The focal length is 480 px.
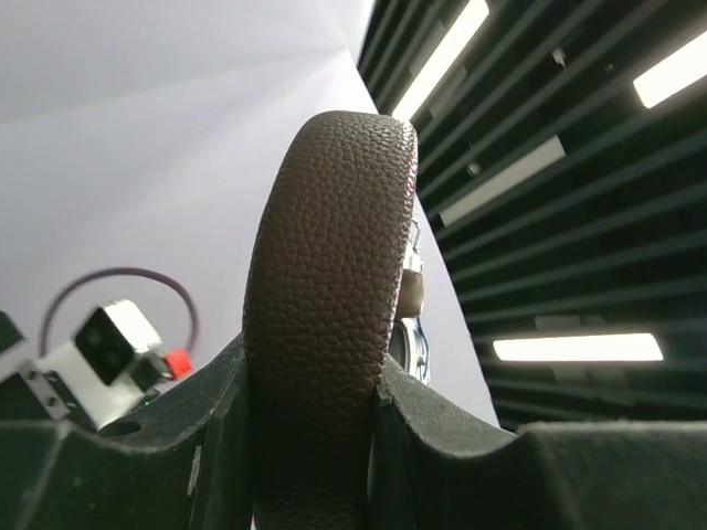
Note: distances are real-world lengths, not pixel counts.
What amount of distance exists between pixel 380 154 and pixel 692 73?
1906 millimetres

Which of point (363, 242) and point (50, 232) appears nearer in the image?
point (363, 242)

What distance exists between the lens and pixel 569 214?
2.405 m

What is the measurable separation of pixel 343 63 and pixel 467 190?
6.458 ft

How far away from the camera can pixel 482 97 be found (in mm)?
2654

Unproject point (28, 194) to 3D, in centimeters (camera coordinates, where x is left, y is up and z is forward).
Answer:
(59.5, 12.9, 82.3)

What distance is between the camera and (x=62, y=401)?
27.0 centimetres

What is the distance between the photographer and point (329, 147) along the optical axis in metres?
0.110

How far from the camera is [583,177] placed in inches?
89.20

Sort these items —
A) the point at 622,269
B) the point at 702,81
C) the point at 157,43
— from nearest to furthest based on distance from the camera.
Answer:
the point at 157,43, the point at 702,81, the point at 622,269

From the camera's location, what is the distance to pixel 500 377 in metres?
3.302

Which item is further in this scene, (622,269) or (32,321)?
(622,269)

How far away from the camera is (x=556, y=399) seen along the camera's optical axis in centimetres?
288.8

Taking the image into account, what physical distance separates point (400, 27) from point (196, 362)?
292.9cm

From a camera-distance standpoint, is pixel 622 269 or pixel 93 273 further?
pixel 622 269

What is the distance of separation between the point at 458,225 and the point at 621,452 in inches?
124.42

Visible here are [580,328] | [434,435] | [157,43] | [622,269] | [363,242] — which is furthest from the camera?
[580,328]

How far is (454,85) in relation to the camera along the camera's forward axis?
2782 mm

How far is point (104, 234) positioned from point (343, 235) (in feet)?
2.856

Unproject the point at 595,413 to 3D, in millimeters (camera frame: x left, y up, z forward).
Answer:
(-1288, -793, 2630)

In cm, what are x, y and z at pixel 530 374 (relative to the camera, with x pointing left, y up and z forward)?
(-109.5, -68.4, 304.6)

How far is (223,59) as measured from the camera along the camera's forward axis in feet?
3.119

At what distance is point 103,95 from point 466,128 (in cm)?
224.6
